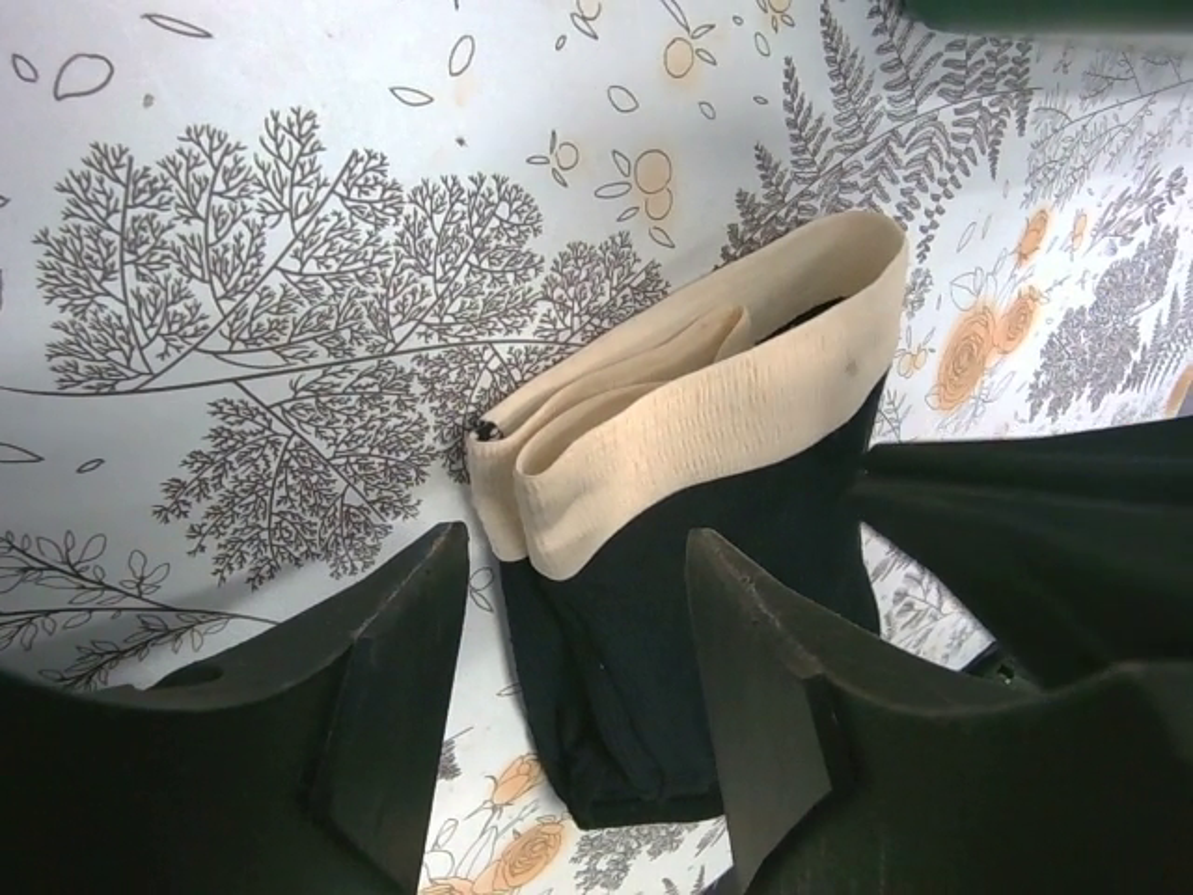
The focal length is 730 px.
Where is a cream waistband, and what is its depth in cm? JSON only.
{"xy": [673, 401], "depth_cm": 16.0}
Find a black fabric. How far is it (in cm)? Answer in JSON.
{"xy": [603, 638], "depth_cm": 18.8}
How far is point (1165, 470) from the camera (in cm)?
14.8
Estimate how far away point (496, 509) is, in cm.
16.3
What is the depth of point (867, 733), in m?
0.057
